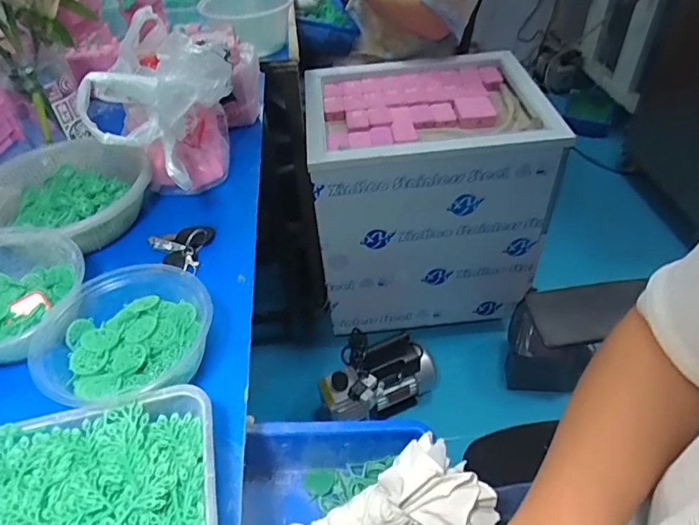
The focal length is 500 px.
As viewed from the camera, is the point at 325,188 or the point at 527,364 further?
the point at 527,364

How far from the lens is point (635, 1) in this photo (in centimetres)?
147.3

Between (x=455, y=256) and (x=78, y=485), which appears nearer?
(x=78, y=485)

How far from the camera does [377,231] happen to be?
3.496 ft

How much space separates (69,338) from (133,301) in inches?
2.26

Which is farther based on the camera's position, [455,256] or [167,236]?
[455,256]

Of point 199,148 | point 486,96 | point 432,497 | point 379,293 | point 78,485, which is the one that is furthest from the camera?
point 379,293

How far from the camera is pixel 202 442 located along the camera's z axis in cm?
33.2

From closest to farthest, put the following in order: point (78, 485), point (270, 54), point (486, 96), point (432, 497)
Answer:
point (78, 485), point (432, 497), point (270, 54), point (486, 96)

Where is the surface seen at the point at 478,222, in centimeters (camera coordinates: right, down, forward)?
(27.7, -8.7, 106.8)

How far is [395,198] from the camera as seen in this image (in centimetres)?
100.2

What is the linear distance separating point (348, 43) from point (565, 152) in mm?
675

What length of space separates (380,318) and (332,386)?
0.248m

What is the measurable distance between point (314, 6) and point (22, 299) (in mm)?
1232

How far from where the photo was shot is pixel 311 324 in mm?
1357

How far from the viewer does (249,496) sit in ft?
1.570

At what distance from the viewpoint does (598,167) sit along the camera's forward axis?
174.9 centimetres

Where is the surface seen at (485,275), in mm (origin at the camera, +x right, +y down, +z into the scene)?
(318, 30, 1163)

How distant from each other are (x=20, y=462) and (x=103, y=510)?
0.078 meters

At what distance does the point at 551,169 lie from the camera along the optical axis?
3.202 ft

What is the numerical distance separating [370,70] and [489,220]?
47.6 cm

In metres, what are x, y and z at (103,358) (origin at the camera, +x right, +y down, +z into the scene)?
(-0.196, 0.077, 0.397)

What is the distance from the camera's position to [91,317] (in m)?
0.437
